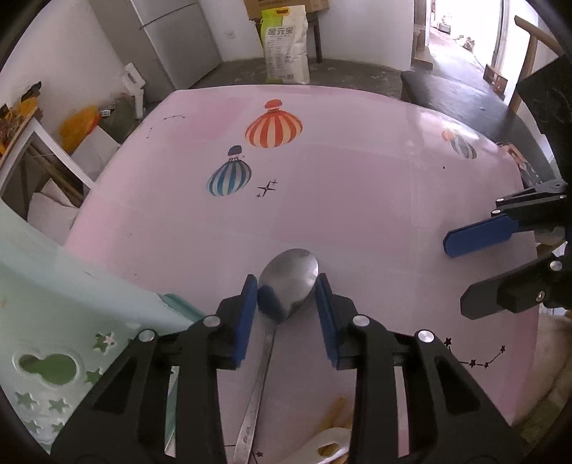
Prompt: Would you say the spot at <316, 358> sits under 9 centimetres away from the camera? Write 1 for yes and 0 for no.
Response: 0

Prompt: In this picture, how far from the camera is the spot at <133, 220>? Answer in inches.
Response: 7.5 inches

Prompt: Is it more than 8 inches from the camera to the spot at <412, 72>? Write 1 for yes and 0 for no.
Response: 1

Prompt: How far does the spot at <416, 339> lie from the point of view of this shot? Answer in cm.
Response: 6.2 centimetres

